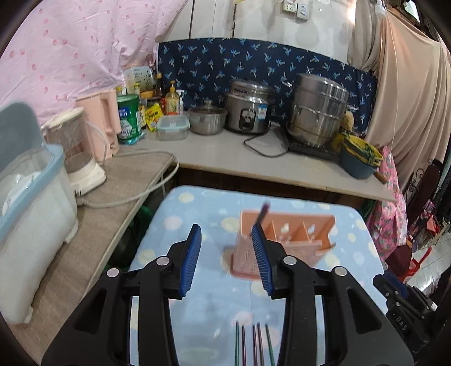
Does the pink kettle at (103,124) come before or after the image centre in a left-to-right scan?

before

To centre the tall stainless steamer pot at (318,110) in view, should the wrist camera pan right or left?

right

Copying the photo's arrangement of the rice cooker at (248,111) and the pink kettle at (103,124) onto a shelf, which side would the pink kettle at (103,124) occupy, right or left?

left

Is it correct to say that the pink kettle at (103,124) sits farther from the camera than the rice cooker at (248,111)?

no

